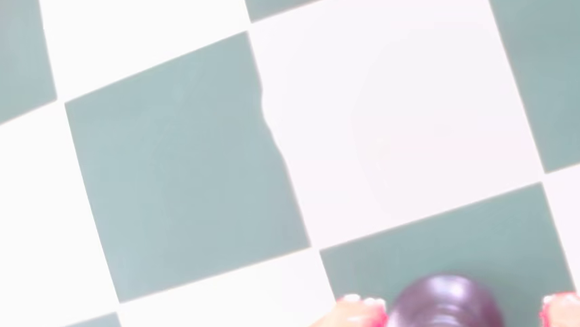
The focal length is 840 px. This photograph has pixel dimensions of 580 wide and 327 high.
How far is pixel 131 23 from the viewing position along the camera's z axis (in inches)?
5.42

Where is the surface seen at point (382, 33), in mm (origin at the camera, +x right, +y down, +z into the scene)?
(14, -20, 129)

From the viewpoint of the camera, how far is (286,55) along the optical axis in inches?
5.20

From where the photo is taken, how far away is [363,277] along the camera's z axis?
0.425 feet

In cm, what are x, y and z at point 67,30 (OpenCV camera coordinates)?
(-4.1, -2.3, 14.0)

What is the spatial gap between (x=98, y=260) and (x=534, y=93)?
7.8 centimetres

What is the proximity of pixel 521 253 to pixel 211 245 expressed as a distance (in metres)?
0.049

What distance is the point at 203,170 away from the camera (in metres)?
0.135

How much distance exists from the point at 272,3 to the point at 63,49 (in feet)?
0.129

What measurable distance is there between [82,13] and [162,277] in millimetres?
48

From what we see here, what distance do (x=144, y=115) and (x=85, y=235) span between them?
0.023 metres

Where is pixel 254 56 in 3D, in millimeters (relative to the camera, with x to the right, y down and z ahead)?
(-6, -17, 133)

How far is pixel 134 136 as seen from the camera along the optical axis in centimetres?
13.7

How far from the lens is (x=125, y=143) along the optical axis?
138 millimetres

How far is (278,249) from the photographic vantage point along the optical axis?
13.2cm

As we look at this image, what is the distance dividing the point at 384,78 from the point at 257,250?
34 millimetres

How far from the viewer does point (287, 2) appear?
0.434ft

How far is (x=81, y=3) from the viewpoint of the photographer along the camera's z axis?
14.0cm
